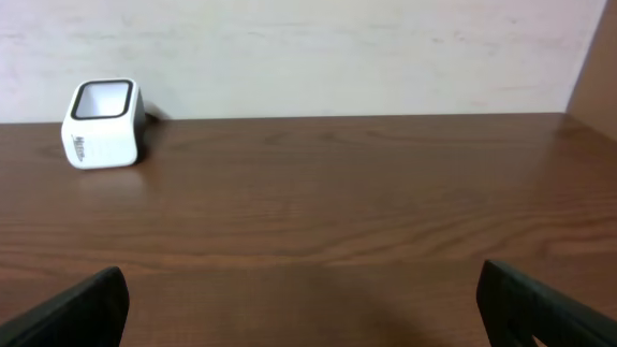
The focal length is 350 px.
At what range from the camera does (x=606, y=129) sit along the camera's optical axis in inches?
22.17

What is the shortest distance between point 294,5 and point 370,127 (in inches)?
8.67

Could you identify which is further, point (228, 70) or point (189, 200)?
point (228, 70)

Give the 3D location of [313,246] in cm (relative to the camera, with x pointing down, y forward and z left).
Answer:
(7.0, 33.8, -0.5)

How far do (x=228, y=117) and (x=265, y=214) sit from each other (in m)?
0.27

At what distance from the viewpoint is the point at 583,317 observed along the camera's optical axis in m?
0.07

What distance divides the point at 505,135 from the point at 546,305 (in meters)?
0.55

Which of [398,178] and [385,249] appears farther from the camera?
[398,178]

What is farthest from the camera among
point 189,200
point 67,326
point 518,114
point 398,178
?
point 518,114

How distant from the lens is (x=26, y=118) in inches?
22.16

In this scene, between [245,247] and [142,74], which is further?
[142,74]

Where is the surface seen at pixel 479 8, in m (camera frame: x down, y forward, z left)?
(-0.254, 0.538, -0.262)

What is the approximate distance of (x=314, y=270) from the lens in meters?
0.31

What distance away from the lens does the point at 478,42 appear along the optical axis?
0.56 m

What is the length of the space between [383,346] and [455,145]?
35.7 cm

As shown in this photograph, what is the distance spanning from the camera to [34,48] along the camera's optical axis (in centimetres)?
51.0

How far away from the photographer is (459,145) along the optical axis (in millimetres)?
524

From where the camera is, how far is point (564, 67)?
598mm

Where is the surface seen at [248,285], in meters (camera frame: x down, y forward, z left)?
(0.095, 0.295, 0.051)

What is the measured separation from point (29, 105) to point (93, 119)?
0.23m

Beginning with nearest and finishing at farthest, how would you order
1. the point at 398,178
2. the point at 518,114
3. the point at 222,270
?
the point at 222,270
the point at 398,178
the point at 518,114

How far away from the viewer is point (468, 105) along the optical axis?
61.9 cm

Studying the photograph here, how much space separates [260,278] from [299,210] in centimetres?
10.2
